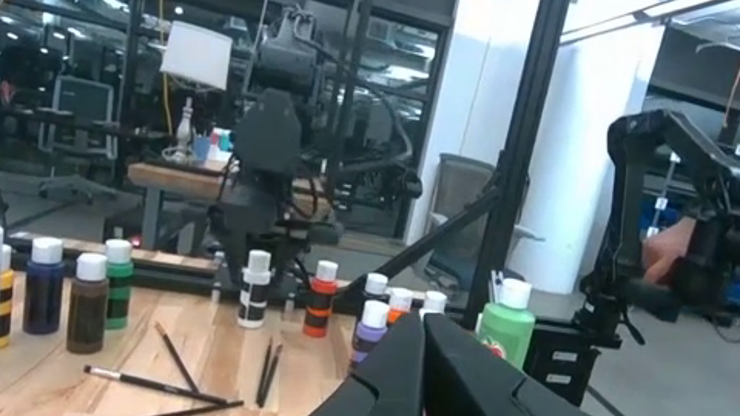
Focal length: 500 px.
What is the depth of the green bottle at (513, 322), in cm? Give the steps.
True size ≈ 4.9 cm
Opposite edges: (482, 314), (533, 328)
Apparent size = √((533 - 482)² + (328 - 314)²) = 53 px
Depth = focal length · true size / apparent size = 500 · 4.9 / 53 = 46.2 cm
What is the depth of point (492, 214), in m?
0.791
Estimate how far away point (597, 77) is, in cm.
439.7
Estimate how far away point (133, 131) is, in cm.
414.9
